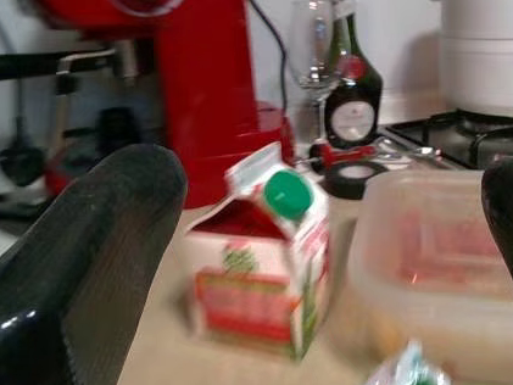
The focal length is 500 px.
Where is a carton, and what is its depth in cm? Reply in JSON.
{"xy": [256, 261], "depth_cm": 27.2}
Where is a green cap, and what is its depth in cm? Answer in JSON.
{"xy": [285, 193], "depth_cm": 28.5}
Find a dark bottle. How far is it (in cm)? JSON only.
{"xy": [353, 101], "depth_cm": 63.6}
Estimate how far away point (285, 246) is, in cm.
26.8
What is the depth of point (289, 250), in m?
0.27
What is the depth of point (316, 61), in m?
0.62
